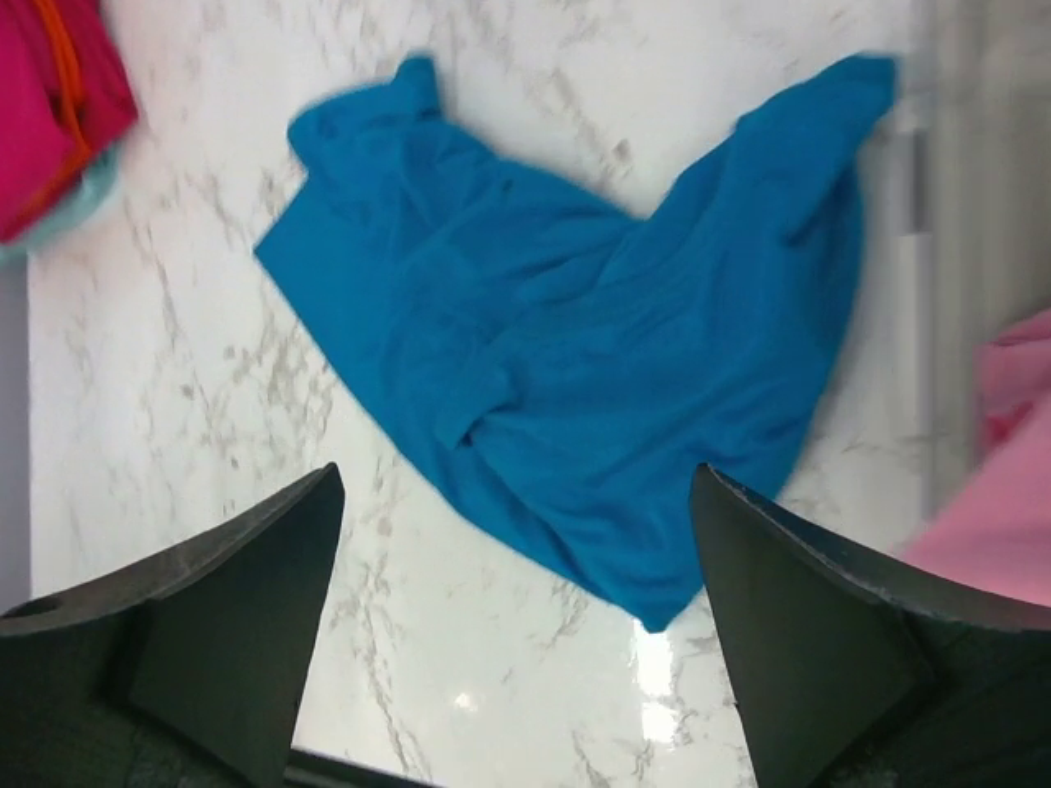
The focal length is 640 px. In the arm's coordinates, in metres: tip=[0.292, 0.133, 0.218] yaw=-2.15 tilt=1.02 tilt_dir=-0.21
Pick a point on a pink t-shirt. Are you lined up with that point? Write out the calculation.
Pink t-shirt: at (1010, 476)
Where the gripper would land if lowered vertically: (706, 455)
Offset right in the picture ≈ 0.110 m
Offset up in the picture ≈ -0.002 m
Picture right, in the arm's axes = (cos(yaw), sin(yaw)) = (cos(-2.15), sin(-2.15)) = (-0.547, -0.837)
Picture up, in the arm's axes = (-sin(yaw), cos(yaw)) = (0.837, -0.547)
Move = offset right * picture right + offset up * picture up = 0.110 * (-0.547, -0.837) + (-0.002) * (0.837, -0.547) = (-0.062, -0.091) m
Goal = tip + move = (0.292, 0.133) + (-0.062, -0.091) = (0.230, 0.042) m
Distance to move = sqrt((-0.062)^2 + (-0.091)^2) = 0.110 m
Lined up (within 0.02 m)? 0.110 >= 0.02, so no
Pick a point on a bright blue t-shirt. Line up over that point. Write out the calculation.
Bright blue t-shirt: at (575, 361)
Where the gripper would land if lowered vertically: (706, 455)
Offset right in the picture ≈ -0.062 m
Offset up in the picture ≈ 0.048 m
Picture right, in the arm's axes = (cos(yaw), sin(yaw)) = (cos(-2.15), sin(-2.15)) = (-0.547, -0.837)
Picture up, in the arm's axes = (-sin(yaw), cos(yaw)) = (0.837, -0.547)
Move = offset right * picture right + offset up * picture up = -0.062 * (-0.547, -0.837) + 0.048 * (0.837, -0.547) = (0.074, 0.026) m
Goal = tip + move = (0.292, 0.133) + (0.074, 0.026) = (0.366, 0.159) m
Distance to move = sqrt(0.074^2 + 0.026^2) = 0.078 m
Lined up before the move (within 0.02 m)? 0.078 >= 0.02, so no
